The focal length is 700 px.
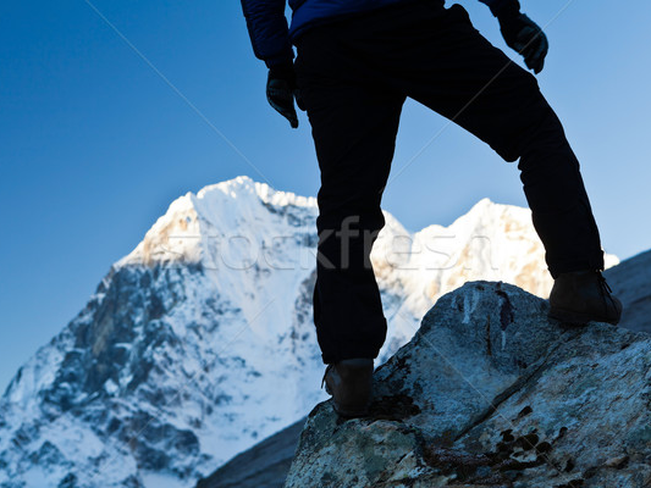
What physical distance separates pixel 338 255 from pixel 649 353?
1.25 m

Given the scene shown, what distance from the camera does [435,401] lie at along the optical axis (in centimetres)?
312

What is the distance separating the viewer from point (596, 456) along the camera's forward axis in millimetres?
2268

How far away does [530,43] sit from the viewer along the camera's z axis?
10.6 ft

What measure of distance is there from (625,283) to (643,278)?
37cm

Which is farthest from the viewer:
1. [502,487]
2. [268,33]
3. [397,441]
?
[268,33]

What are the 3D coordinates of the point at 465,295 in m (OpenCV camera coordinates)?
(0.72, 0.27, 3.57)

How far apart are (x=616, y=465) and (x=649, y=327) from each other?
8.93 m

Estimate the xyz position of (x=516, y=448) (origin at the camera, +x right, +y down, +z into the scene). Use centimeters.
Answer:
(70, 75, 256)

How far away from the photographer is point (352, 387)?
116 inches

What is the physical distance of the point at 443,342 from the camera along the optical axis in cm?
342

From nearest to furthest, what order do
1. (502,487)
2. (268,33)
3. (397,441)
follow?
(502,487) → (397,441) → (268,33)

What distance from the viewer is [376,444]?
8.95 ft

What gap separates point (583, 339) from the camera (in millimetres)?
3007

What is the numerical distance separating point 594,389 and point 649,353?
0.24 m

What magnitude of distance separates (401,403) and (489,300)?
0.74m

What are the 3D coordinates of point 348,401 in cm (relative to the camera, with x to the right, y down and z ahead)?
(10, 68, 298)

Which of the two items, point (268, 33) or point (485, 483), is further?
point (268, 33)

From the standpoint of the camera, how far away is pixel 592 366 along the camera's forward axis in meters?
2.74

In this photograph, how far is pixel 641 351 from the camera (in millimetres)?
2588

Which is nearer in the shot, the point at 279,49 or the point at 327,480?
the point at 327,480

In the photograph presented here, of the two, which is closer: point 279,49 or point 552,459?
point 552,459

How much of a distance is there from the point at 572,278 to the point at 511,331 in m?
0.47
